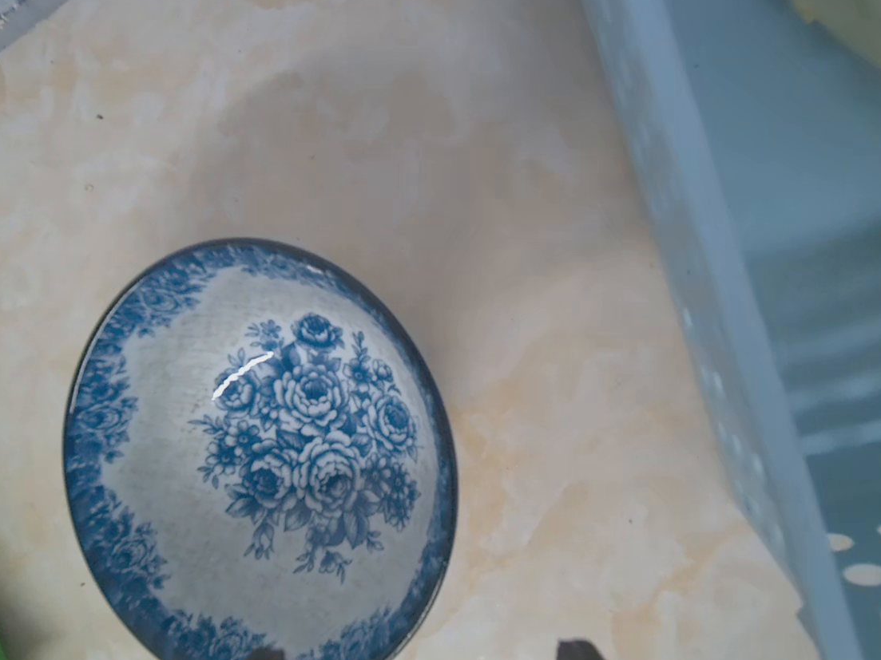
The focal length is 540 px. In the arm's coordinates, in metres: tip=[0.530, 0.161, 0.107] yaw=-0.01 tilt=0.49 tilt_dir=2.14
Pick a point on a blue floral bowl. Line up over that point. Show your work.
Blue floral bowl: at (261, 454)
Where the gripper would land: (489, 487)
Offset right in the picture ~ -0.074 m
Offset up in the picture ~ 0.009 m
Picture right, in the arm's axes = (cos(yaw), sin(yaw)) = (cos(-0.01), sin(-0.01)) = (1.000, -0.010)
Picture up, in the arm's axes = (-sin(yaw), cos(yaw)) = (0.010, 1.000)
Move = offset right * picture right + offset up * picture up = -0.074 * (1.000, -0.010) + 0.009 * (0.010, 1.000) = (-0.074, 0.010) m
Target = tip + move = (0.530, 0.161) + (-0.074, 0.010) = (0.456, 0.171) m
Length of the move = sqrt((-0.074)**2 + 0.010**2) = 0.075 m
Lined up to begin with (within 0.02 m)? 0.075 >= 0.02, so no
